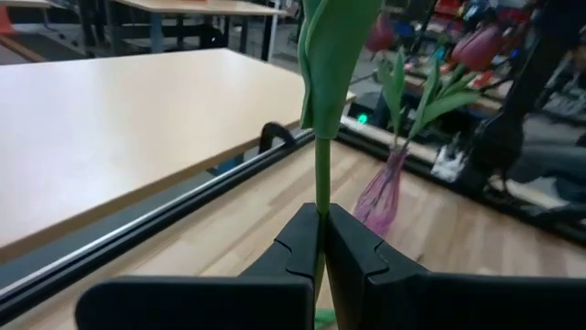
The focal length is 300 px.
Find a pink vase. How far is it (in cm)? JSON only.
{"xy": [377, 205], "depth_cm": 49.5}
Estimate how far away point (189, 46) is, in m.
3.627
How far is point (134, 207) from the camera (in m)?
0.516
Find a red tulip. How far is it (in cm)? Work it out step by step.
Location: (381, 38)
Edge pixels: (374, 51), (389, 21)
Size in the image = sqrt((389 - 374)^2 + (51 - 21)^2) = 34 px
Physical size: about 4.3 cm
Distance = focal length * physical size / size in the image = 300 * 4.3 / 34 = 37.9 cm
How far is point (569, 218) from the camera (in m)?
0.566
